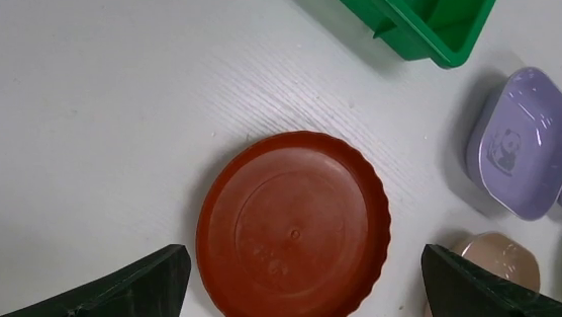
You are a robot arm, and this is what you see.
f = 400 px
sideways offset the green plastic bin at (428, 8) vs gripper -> Right 109 millimeters.
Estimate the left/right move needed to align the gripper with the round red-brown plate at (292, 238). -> Left 17 millimeters.
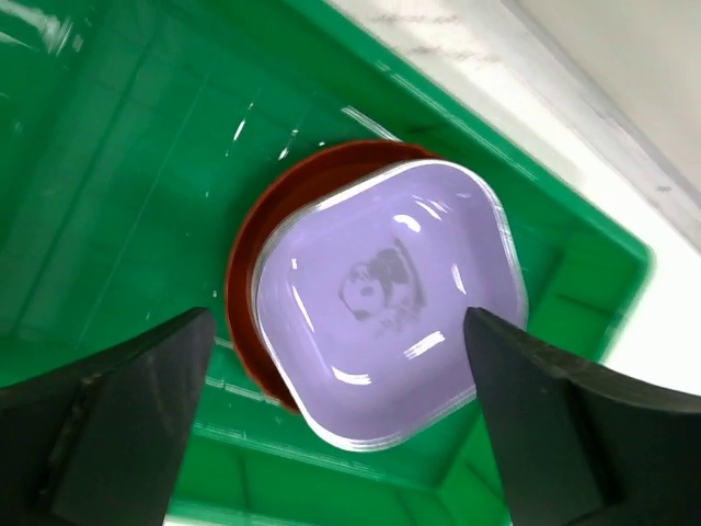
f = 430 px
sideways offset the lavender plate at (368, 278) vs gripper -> Right 15 millimeters.
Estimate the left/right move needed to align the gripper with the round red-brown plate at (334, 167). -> Left 4 millimeters.
